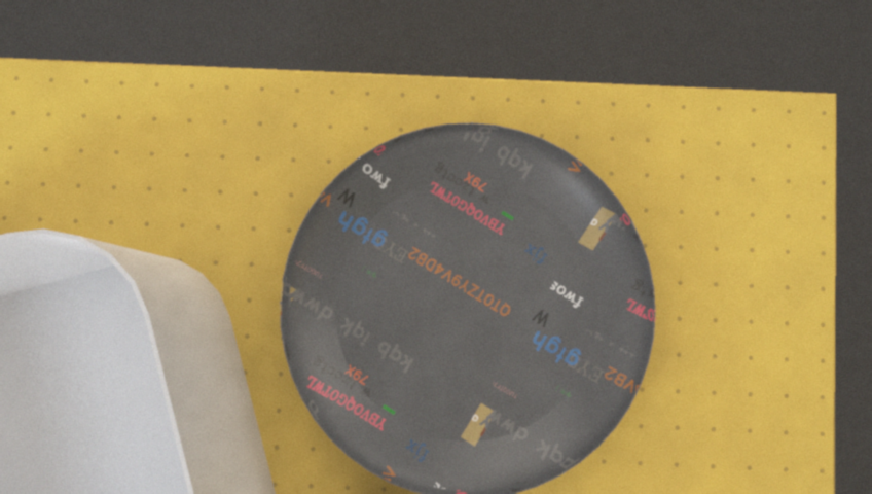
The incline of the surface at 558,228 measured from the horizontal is 0°.
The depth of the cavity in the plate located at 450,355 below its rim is 2.9 cm.
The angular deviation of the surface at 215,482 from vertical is 0°.
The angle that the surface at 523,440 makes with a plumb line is 62°.
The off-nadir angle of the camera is 5°.
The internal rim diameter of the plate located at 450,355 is 26.9 cm.
